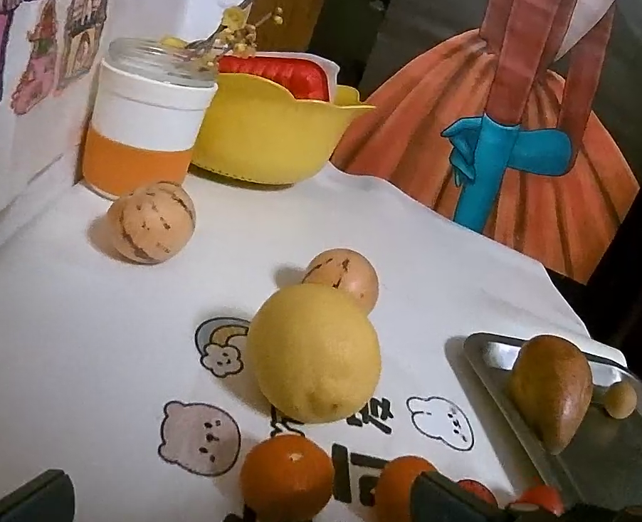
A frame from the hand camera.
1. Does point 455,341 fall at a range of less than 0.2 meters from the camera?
no
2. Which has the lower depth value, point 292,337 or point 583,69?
point 292,337
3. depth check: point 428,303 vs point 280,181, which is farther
point 280,181
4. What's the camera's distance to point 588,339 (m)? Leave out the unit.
0.452
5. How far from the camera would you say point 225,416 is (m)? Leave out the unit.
0.208
